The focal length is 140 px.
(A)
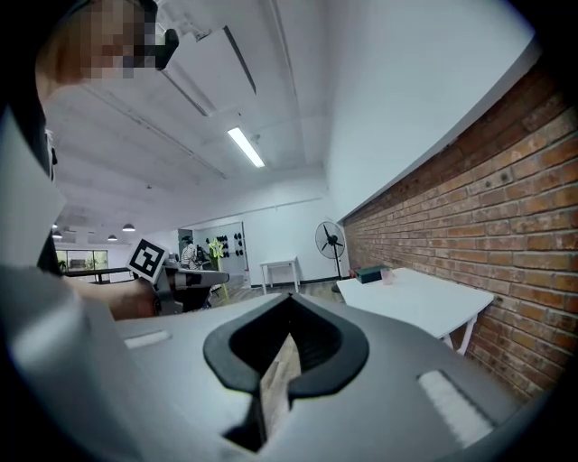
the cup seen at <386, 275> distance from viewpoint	0.74 meters.
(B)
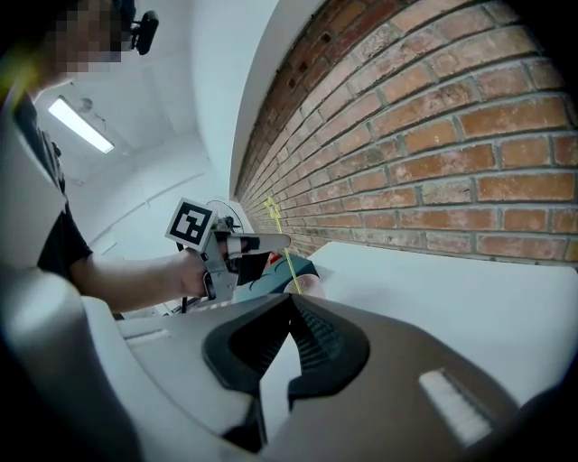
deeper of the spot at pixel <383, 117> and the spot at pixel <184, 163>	The spot at pixel <184, 163>.
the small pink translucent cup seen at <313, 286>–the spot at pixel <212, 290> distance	0.18 meters.
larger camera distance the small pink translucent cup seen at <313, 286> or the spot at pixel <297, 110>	The spot at pixel <297, 110>.
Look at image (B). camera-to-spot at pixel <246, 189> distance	1.51 meters.
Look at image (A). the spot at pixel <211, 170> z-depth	3.34 meters.
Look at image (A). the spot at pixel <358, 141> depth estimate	1.09 meters.
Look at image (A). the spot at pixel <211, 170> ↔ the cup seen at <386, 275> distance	4.31 meters.
